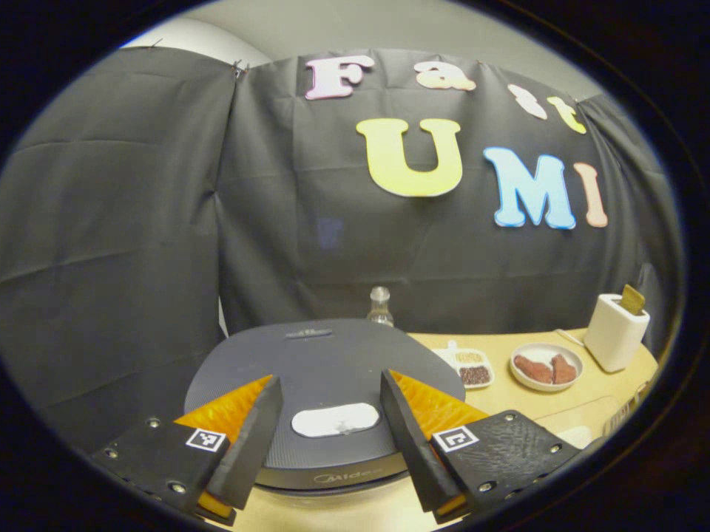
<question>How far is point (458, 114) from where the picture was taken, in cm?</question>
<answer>Depth: 62.9cm.</answer>
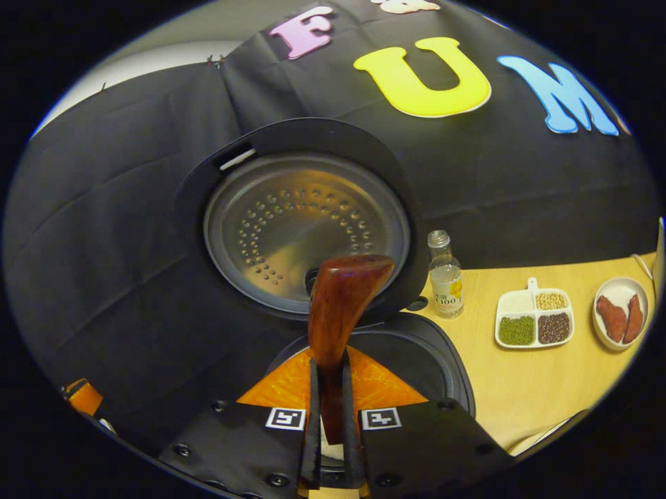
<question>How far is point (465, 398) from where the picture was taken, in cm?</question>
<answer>Depth: 11.8cm.</answer>
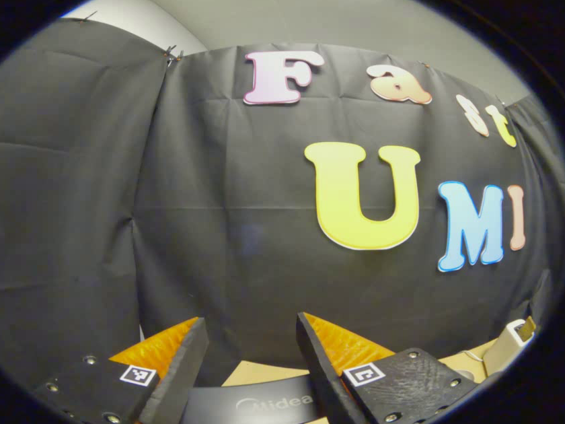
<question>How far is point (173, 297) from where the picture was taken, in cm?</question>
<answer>Depth: 54.6cm.</answer>
